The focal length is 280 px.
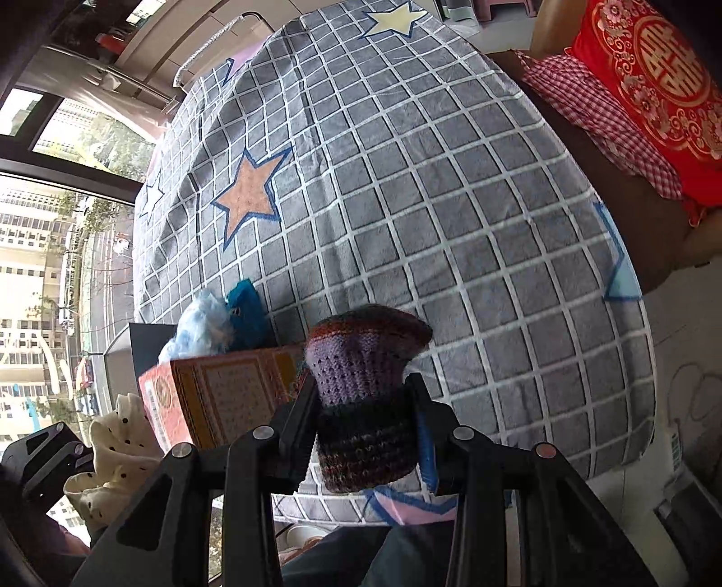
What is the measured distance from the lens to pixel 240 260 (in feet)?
1.072

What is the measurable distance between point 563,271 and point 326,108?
0.326 m

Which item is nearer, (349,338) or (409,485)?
(349,338)

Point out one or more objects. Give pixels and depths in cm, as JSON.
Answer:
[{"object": "orange-red printed cardboard box", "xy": [216, 397], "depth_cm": 16.7}]

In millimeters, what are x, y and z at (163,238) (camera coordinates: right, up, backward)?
(-359, 126, -393)

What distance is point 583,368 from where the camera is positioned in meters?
0.168

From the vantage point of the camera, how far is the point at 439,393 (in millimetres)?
223

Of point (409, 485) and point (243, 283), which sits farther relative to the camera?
point (243, 283)

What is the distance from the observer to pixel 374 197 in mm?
255

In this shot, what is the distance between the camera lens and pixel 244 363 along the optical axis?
20.5cm

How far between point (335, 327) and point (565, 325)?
0.622ft

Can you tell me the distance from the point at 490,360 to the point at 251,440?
0.192m

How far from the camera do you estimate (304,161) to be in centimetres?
29.3

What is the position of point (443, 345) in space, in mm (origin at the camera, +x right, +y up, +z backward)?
(66, -30, -224)

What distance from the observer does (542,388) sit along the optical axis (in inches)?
7.26

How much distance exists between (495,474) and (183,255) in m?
0.492

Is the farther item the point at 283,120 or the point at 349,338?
the point at 283,120

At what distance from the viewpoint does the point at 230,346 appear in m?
0.247
